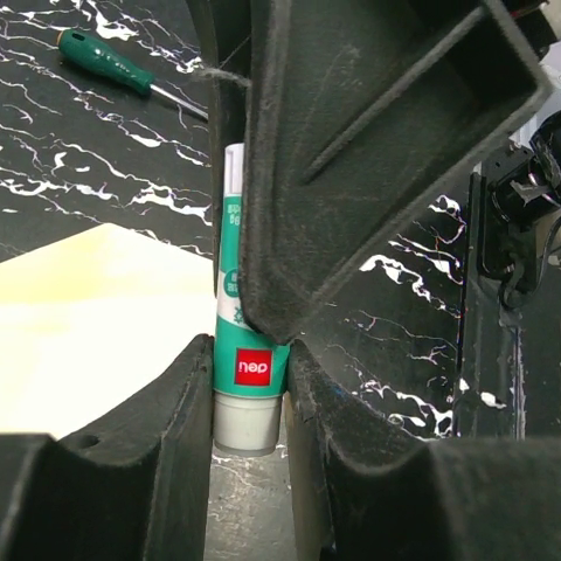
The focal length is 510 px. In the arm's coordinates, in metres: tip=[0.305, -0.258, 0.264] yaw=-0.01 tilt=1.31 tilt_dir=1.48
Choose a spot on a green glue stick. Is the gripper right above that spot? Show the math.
Green glue stick: at (251, 403)
Spot straight below the gripper: (249, 345)
Offset right in the image ≈ -0.006 m
Offset up in the image ≈ -0.021 m
Image right, in the arm's axes = (cos(yaw), sin(yaw)) = (cos(-0.01), sin(-0.01)) = (1.000, -0.010)
Image up, in the arm's axes = (-sin(yaw), cos(yaw)) = (0.010, 1.000)
Move = offset right × image right + offset up × image up = -0.006 × (1.000, -0.010) + (-0.021) × (0.010, 1.000) = (-0.006, -0.021) m
New position = tip + move = (0.305, -0.258) + (-0.006, -0.021) = (0.299, -0.279) m
Length of the move = √((-0.006)² + (-0.021)²) = 0.022 m
Lined up (within 0.02 m)? 0.022 ≥ 0.02, so no
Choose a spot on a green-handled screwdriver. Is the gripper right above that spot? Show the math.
Green-handled screwdriver: at (122, 68)
Spot straight below the gripper: (249, 345)
Offset right in the image ≈ -0.053 m
Offset up in the image ≈ 0.317 m
Image right, in the arm's axes = (cos(yaw), sin(yaw)) = (cos(-0.01), sin(-0.01)) = (1.000, -0.010)
Image up, in the arm's axes = (-sin(yaw), cos(yaw)) = (0.010, 1.000)
Move = offset right × image right + offset up × image up = -0.053 × (1.000, -0.010) + 0.317 × (0.010, 1.000) = (-0.050, 0.318) m
New position = tip + move = (0.305, -0.258) + (-0.050, 0.318) = (0.255, 0.060) m
Length of the move = √((-0.050)² + 0.318²) = 0.322 m
Lined up (within 0.02 m)? 0.322 ≥ 0.02, so no
